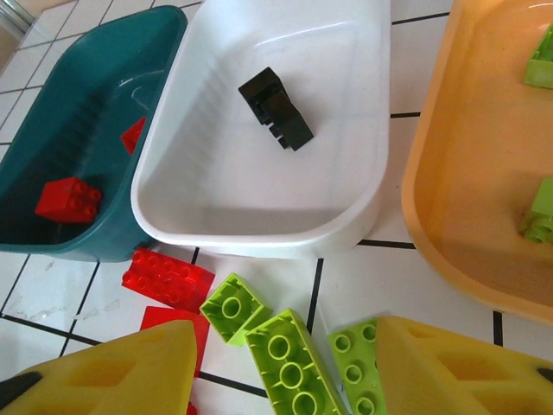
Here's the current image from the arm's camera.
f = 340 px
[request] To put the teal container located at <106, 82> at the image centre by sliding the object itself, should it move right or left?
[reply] right
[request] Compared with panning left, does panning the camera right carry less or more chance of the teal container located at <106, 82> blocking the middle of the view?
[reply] less
